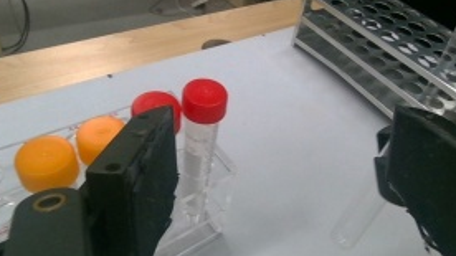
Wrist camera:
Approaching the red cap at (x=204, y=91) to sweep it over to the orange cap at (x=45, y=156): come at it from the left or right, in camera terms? Right
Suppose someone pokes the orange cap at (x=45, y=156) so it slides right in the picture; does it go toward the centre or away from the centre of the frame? Toward the centre
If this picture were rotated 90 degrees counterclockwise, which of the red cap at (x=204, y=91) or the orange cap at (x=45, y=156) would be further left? The red cap
